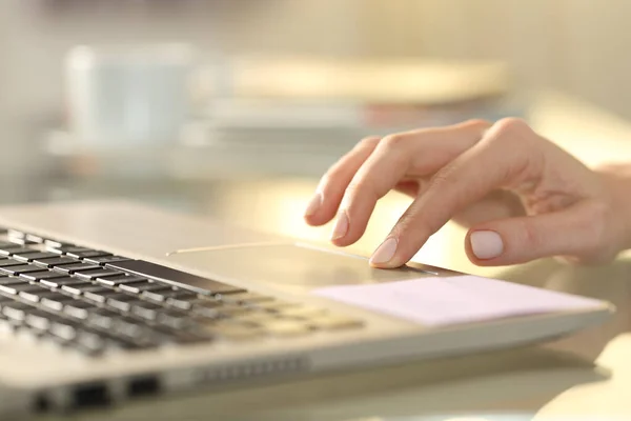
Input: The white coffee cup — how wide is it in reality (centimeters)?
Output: 8.5 cm
